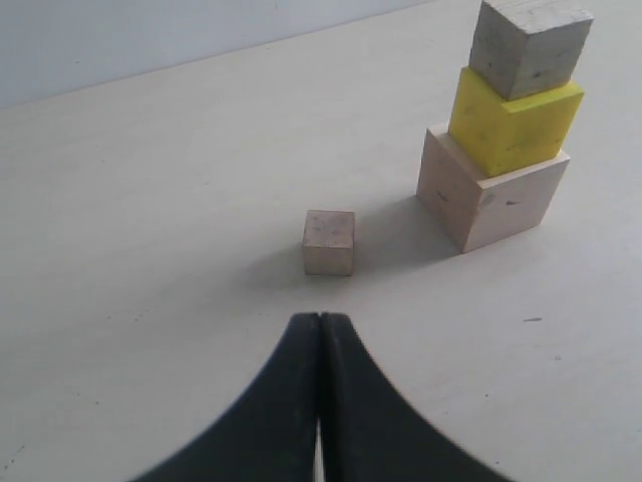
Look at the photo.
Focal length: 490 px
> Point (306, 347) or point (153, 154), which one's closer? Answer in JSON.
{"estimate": "point (306, 347)"}
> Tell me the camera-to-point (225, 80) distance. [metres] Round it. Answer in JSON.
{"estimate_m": 0.61}
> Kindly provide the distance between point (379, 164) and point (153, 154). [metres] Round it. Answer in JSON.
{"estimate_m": 0.24}
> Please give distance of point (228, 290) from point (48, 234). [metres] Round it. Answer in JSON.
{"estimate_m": 0.19}
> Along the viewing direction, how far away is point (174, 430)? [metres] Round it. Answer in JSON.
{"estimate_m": 0.34}
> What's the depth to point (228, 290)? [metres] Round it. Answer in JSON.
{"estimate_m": 0.41}
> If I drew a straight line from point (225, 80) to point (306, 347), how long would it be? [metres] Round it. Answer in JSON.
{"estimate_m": 0.56}
